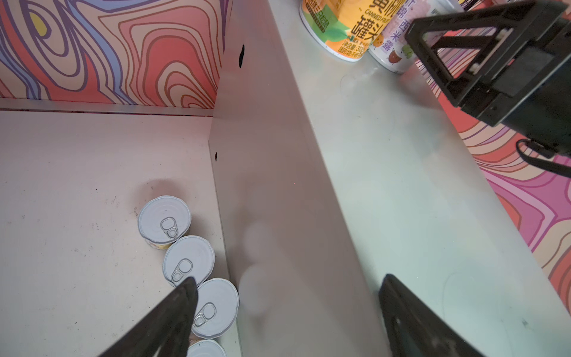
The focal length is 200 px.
- The spot at [403, 18] is how far from the camera in metres?
- approximately 0.183 m
- is the camera less than 0.044 m away from the spot at [348, 269]
- no
- Find the distance between the spot at [459, 316] and the camera. Measure in metres.
- approximately 0.117 m
- Ranking the spot at [79, 247] and the spot at [477, 140] by distance from the camera, which comes out farther?
- the spot at [477, 140]
- Tell me: the spot at [485, 216] or the spot at [219, 60], which is nearer the camera?
- the spot at [485, 216]
- Kindly provide the distance between the spot at [219, 60] and the spot at [403, 18]. Measure in metres.
- approximately 0.375 m
- How far off is the spot at [459, 316] from the spot at [477, 140] in metres?
- approximately 0.699 m
